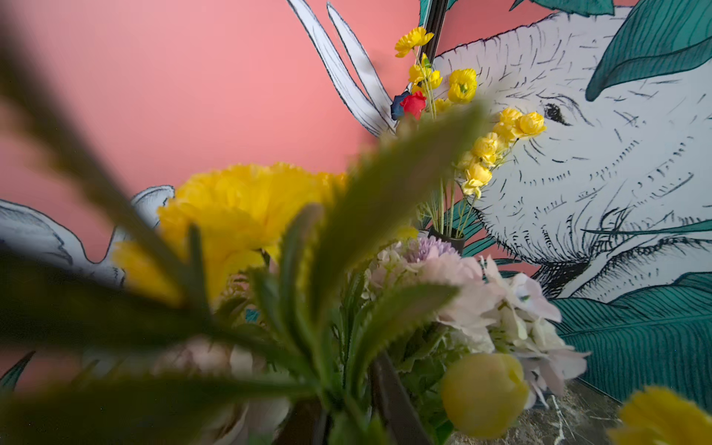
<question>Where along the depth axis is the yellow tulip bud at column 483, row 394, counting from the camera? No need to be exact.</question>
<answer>12 cm</answer>
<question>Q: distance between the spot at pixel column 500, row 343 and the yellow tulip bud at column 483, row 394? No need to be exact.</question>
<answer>5 cm</answer>
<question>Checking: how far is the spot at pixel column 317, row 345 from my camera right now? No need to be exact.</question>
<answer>8 cm</answer>
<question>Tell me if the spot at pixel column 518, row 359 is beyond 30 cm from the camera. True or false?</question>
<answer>false</answer>
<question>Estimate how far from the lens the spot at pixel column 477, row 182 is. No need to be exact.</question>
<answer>49 cm</answer>
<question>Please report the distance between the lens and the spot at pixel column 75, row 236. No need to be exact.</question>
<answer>27 cm</answer>
